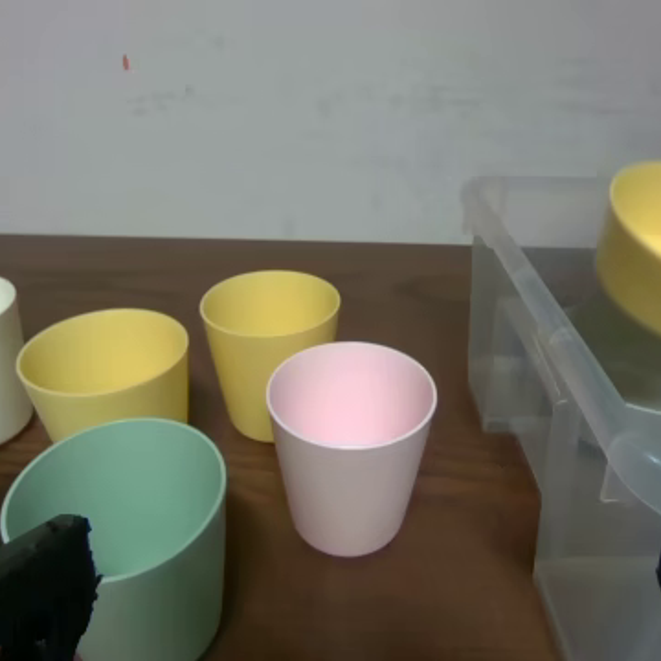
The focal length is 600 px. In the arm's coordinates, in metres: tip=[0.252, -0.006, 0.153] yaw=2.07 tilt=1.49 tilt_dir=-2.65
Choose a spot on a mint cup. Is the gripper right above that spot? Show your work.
Mint cup: pixel (134, 474)
Where the gripper would land: below the picture
Error right in the picture: about -0.090 m
Error up in the picture: about 0.121 m
Picture right, in the arm's axes = (cos(yaw), sin(yaw)) = (cos(2.07), sin(2.07)) = (-0.479, 0.878)
Picture up, in the arm's axes = (-sin(yaw), cos(yaw)) = (-0.878, -0.479)
Move = error right * picture right + error up * picture up = -0.090 * (-0.479, 0.878) + 0.121 * (-0.878, -0.479) = (-0.063, -0.137) m
New position = tip + move = (0.252, -0.006) + (-0.063, -0.137) = (0.189, -0.143) m
Distance to move = sqrt((-0.063)^2 + (-0.137)^2) = 0.151 m
Lined up (within 0.02 m)? 0.151 >= 0.02, so no
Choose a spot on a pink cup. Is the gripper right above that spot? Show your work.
Pink cup: pixel (351, 388)
Where the gripper would land: below the picture
Error right in the picture: about 0.001 m
Error up in the picture: about 0.181 m
Picture right, in the arm's axes = (cos(yaw), sin(yaw)) = (cos(2.07), sin(2.07)) = (-0.479, 0.878)
Picture up, in the arm's axes = (-sin(yaw), cos(yaw)) = (-0.878, -0.479)
Move = error right * picture right + error up * picture up = 0.001 * (-0.479, 0.878) + 0.181 * (-0.878, -0.479) = (-0.159, -0.086) m
New position = tip + move = (0.252, -0.006) + (-0.159, -0.086) = (0.093, -0.092) m
Distance to move = sqrt((-0.159)^2 + (-0.086)^2) = 0.181 m
Lined up (within 0.02 m)? 0.181 >= 0.02, so no
